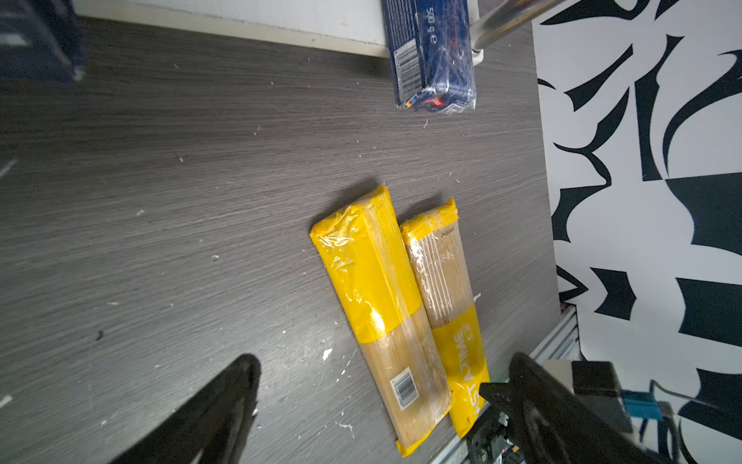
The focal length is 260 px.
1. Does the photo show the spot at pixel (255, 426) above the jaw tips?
No.
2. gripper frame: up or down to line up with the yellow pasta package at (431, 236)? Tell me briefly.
Go down.
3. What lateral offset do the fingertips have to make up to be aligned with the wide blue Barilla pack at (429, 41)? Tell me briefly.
I'd say 1.5 inches right.
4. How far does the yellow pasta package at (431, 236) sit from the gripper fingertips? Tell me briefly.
My estimate: 8.9 inches.
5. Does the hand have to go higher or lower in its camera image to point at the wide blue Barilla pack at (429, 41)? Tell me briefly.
Should be up.
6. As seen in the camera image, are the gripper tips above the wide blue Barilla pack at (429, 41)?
No.
